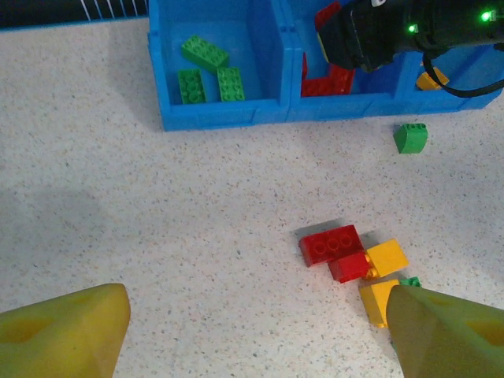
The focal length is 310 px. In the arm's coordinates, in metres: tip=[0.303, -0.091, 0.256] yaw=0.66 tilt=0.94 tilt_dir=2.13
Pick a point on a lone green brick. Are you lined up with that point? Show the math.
Lone green brick: at (410, 137)
Going straight down, the gripper lands at: (224, 327)
Error right in the image ≈ 0.238 m
Error up in the image ≈ 0.234 m
Image right, in the arm's axes = (cos(yaw), sin(yaw)) = (cos(0.66), sin(0.66)) = (0.790, 0.613)
Image up, in the arm's axes = (-sin(yaw), cos(yaw)) = (-0.613, 0.790)
Move = error right · image right + error up · image up = 0.238 · (0.790, 0.613) + 0.234 · (-0.613, 0.790) = (0.045, 0.331) m
Goal = tip + move = (0.303, -0.091) + (0.045, 0.331) = (0.348, 0.240) m
Distance to move = √(0.045² + 0.331²) = 0.334 m
Lined up (within 0.02 m)? 0.334 ≥ 0.02, so no
